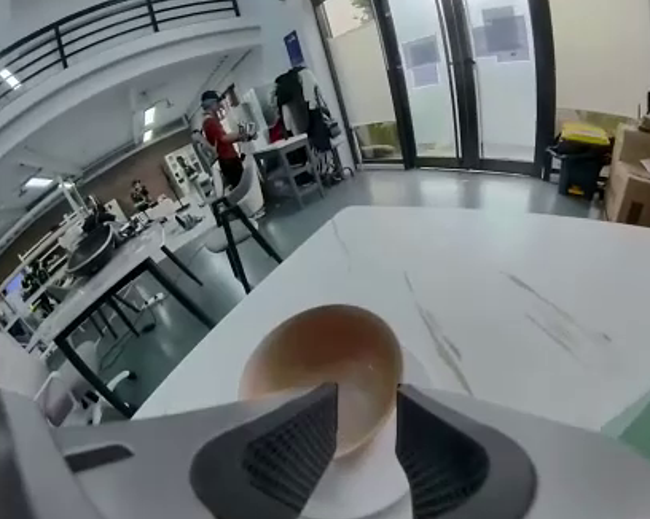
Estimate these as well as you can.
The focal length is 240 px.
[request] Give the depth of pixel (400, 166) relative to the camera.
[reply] ~2.97 m
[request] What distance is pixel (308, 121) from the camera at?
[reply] ~2.88 m
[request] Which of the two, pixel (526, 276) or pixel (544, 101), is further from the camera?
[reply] pixel (544, 101)
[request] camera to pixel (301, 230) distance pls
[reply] ~2.37 m
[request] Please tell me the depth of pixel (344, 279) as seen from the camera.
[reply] ~0.31 m
